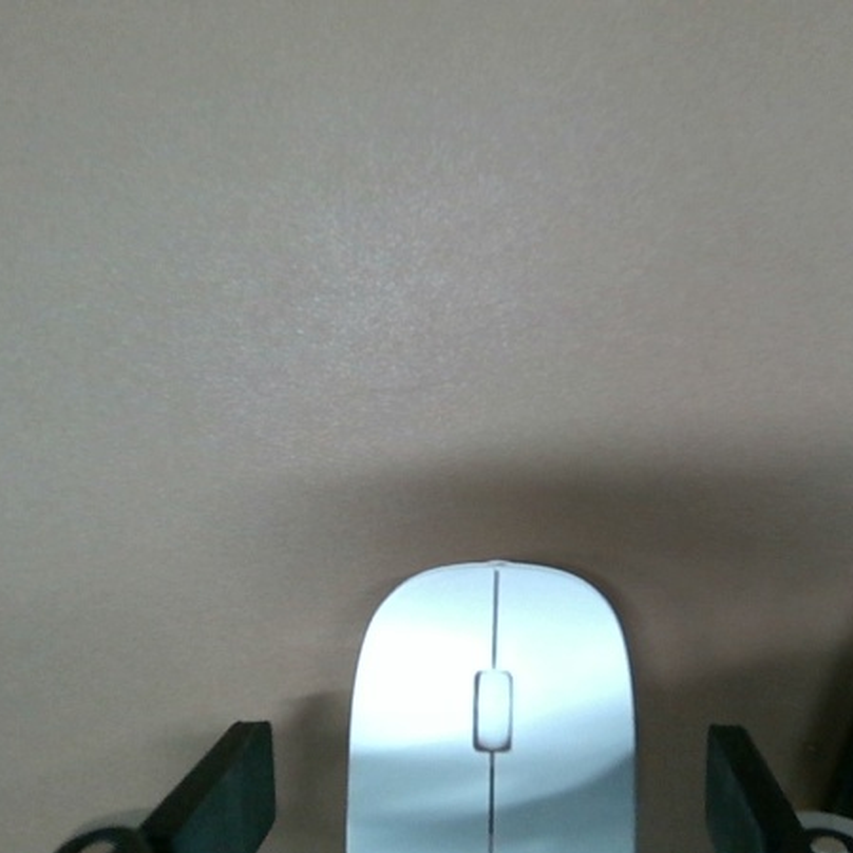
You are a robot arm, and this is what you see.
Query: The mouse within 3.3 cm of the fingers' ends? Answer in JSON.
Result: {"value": true}
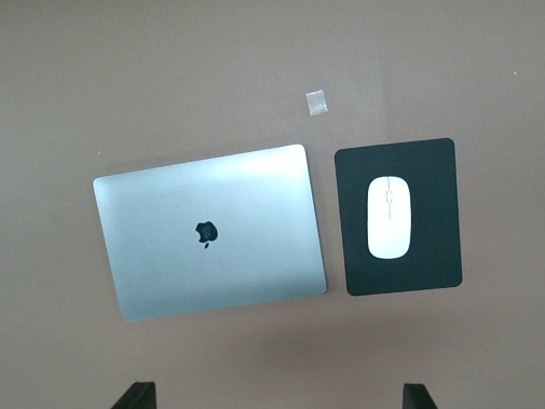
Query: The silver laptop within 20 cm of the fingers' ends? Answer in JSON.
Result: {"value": false}
